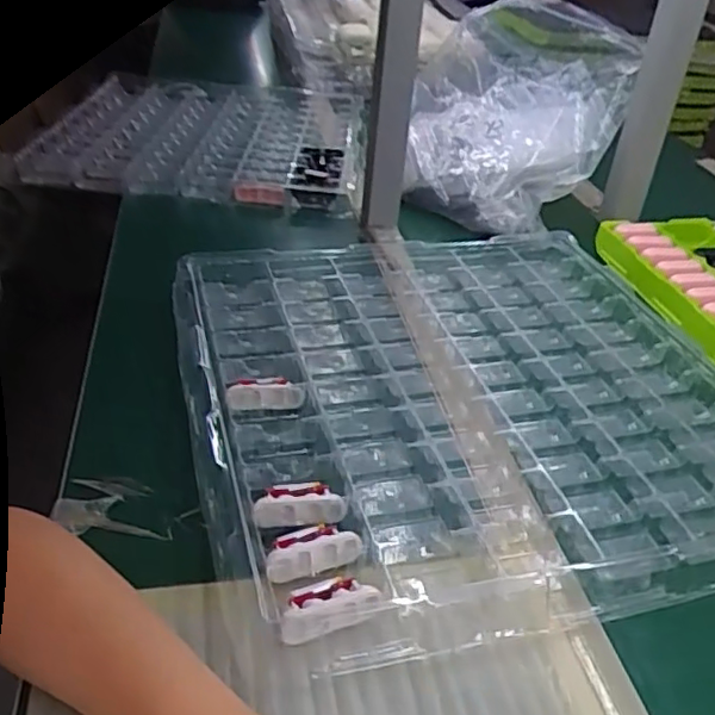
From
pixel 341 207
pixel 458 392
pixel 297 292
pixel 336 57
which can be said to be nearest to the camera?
pixel 458 392

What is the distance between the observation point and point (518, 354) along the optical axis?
0.686 m

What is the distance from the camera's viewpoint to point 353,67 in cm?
131.6

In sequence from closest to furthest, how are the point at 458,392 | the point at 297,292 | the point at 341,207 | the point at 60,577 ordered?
the point at 60,577, the point at 458,392, the point at 297,292, the point at 341,207

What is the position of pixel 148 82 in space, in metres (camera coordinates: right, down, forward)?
(-0.358, -0.470, 1.229)

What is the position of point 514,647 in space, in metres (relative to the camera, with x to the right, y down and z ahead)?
(0.094, 0.173, 0.426)

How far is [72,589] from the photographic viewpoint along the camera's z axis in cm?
38.4

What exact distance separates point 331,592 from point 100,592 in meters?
0.132

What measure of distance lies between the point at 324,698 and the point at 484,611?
114 millimetres

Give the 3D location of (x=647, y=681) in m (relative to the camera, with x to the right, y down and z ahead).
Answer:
(0.184, 0.206, 0.453)

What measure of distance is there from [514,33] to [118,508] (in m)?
0.970

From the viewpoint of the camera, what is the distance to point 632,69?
922 mm

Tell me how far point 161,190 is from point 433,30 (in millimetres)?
685

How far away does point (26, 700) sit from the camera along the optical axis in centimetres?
37.2

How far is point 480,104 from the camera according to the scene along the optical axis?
3.230 feet

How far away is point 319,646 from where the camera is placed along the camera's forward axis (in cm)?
41.5

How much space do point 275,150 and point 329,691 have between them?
0.883m

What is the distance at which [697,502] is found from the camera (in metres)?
0.524

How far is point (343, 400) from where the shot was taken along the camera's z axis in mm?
614

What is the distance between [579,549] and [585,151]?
24.89 inches

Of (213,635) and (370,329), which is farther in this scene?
(370,329)

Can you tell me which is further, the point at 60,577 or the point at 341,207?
the point at 341,207

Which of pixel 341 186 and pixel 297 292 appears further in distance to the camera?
pixel 341 186
